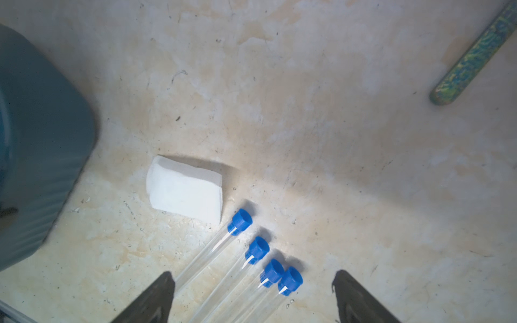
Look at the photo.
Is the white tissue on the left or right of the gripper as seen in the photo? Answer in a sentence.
The white tissue lies to the gripper's left.
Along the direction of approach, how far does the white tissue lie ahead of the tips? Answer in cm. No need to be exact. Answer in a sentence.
To be level with the white tissue, the gripper must still advance 9 cm.
